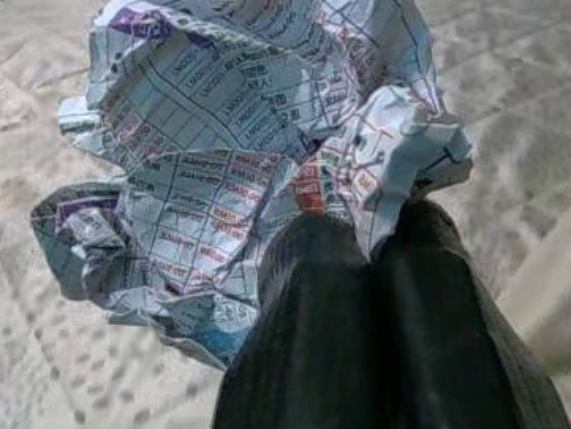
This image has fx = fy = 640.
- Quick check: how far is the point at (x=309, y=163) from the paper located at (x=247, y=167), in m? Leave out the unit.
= 0.014
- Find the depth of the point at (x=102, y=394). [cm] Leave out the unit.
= 32.7
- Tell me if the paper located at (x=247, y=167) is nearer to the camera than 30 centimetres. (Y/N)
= Y
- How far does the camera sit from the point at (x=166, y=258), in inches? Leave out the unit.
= 4.9
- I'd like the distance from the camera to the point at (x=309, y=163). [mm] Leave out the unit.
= 111
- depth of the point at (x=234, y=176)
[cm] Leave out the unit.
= 12.0
